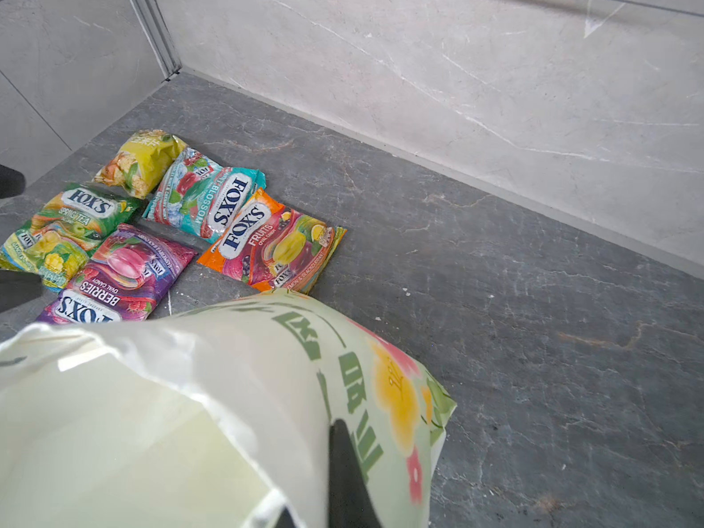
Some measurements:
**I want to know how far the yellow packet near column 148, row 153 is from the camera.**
~45.6 centimeters

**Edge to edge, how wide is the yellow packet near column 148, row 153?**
~10.6 centimeters

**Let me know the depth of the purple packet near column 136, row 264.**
~39.6 centimeters

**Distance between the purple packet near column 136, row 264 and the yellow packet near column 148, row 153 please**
~17.0 centimeters

